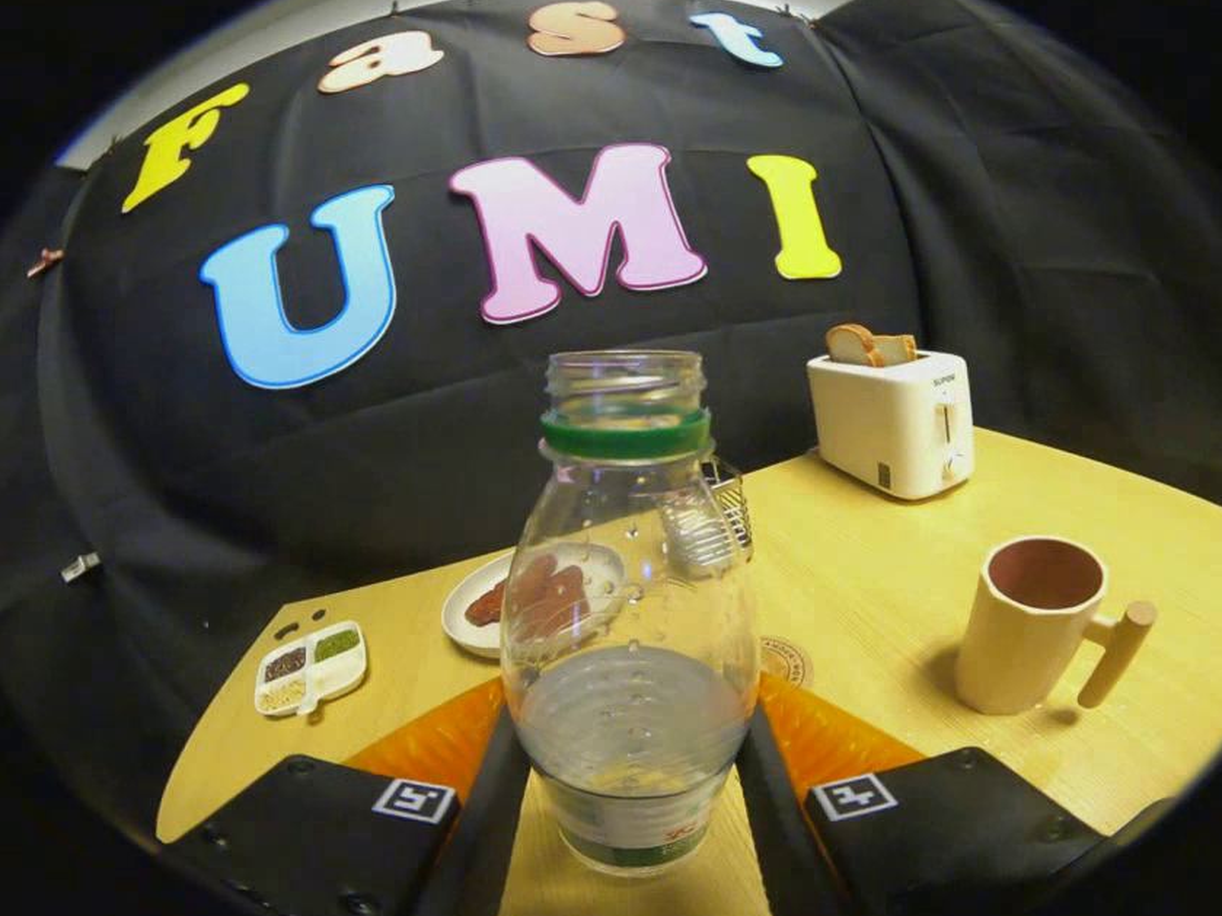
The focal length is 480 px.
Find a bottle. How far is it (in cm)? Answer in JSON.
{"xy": [628, 619], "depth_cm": 9.1}
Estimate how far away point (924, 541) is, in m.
0.42
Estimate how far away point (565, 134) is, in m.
0.57
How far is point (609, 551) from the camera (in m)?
0.09
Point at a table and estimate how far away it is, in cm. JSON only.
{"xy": [905, 578], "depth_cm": 36.7}
